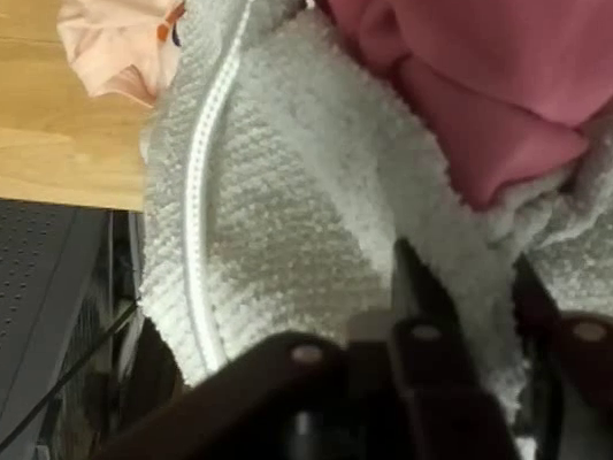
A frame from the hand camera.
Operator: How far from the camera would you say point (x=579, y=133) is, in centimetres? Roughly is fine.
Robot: 17 centimetres.
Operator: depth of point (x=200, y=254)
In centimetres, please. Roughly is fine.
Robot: 18 centimetres.
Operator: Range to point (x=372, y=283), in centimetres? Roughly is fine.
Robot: 17 centimetres.
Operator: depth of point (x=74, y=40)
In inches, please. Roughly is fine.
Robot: 22 inches.
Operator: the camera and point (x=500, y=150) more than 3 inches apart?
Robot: Yep.
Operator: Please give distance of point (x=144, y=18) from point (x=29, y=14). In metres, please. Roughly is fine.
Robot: 0.10 metres.
